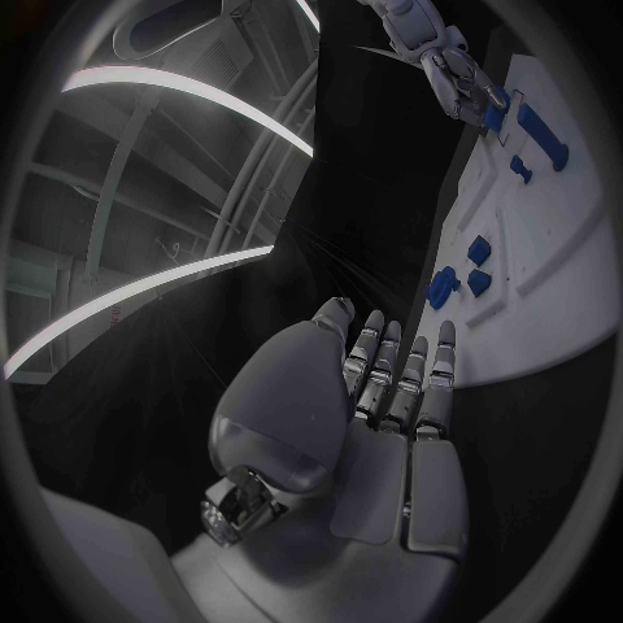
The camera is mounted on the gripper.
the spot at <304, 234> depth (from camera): 1.72 metres.
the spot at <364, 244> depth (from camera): 1.47 metres.
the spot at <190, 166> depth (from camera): 1.53 metres.
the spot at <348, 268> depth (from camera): 1.51 metres.
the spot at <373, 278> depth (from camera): 1.43 metres.
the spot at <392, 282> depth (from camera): 1.36 metres.
